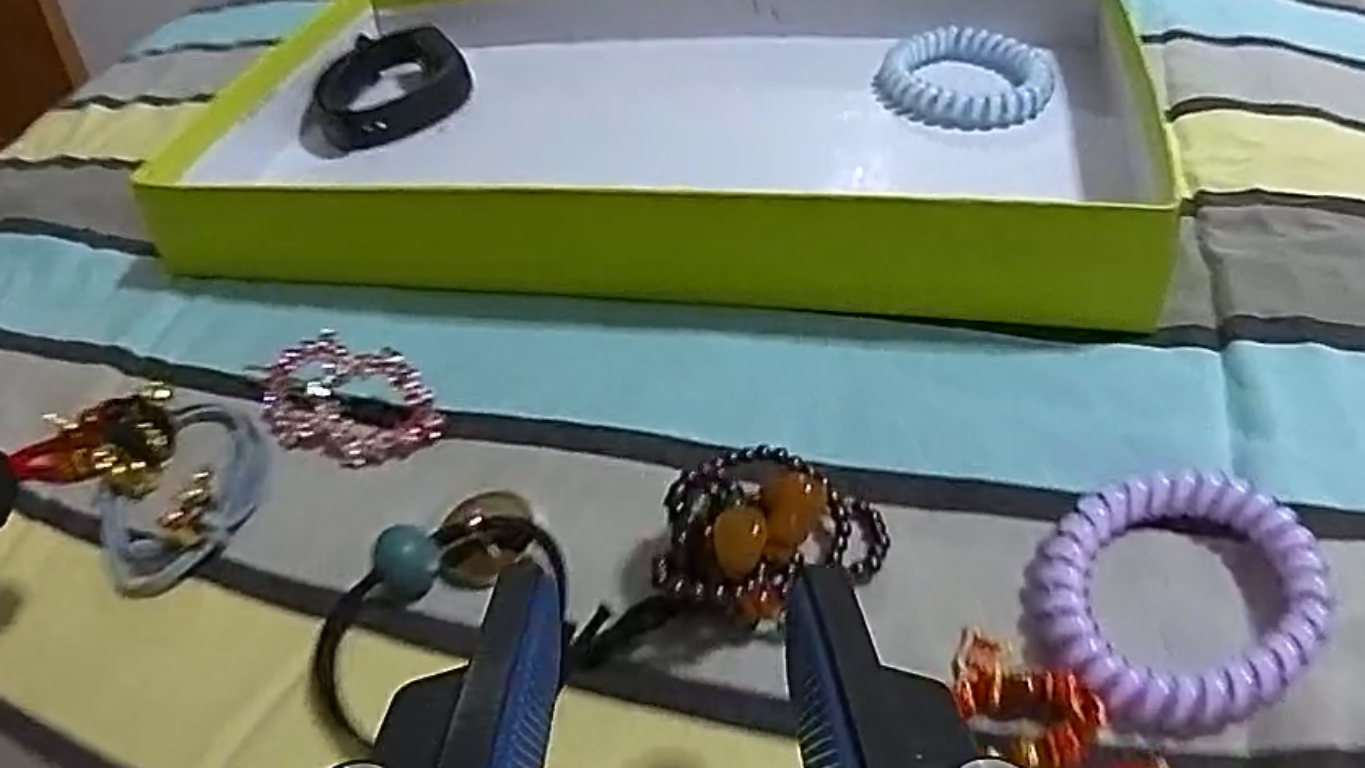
Would the black elastic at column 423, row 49 get closer to the centre if the camera's view shifted right? Answer: No
Which side of centre, right or left, is the only one the pink rhinestone hair clip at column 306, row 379 is present in? Answer: Left
Does `assert z(the black elastic) >= z(the pink rhinestone hair clip)` pass, with z the distance along the camera's optical axis? Answer: Yes
